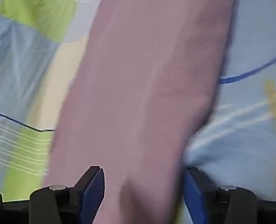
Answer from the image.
Let me know the depth of point 230,14. Reply in plain English.
Answer:
176mm from the camera.
Let me know the depth of point 33,6. Reply in plain English.
Answer:
561mm from the camera.
Let me know the depth of point 21,100. Reply in plain English.
Answer:
520mm from the camera.
Let me know the depth of point 60,11. Reply in plain English.
Answer:
586mm from the camera.
